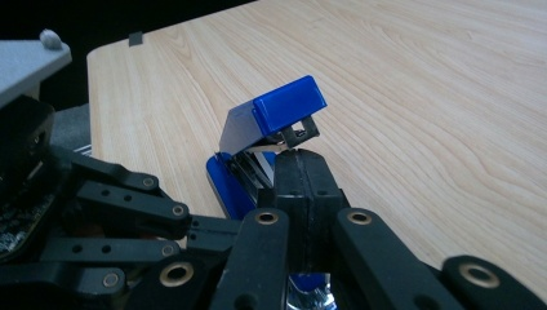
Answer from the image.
<question>Distance of point x=41, y=278 from the lens? [cm]</question>
<answer>9.4</answer>
<question>Distance to point x=445, y=225 exceeds distance to point x=155, y=191 by how much? [cm]</question>
<answer>2.5</answer>
<question>how far away is point x=67, y=18 from the camera in this shot
[cm]</question>
<answer>102.2</answer>
<question>Say the depth of point x=386, y=141. [cm]</question>
<answer>21.9</answer>
<question>Find the real distance, not the image one, between point x=155, y=191 and point x=41, y=278. [cm]</question>
<answer>5.4</answer>
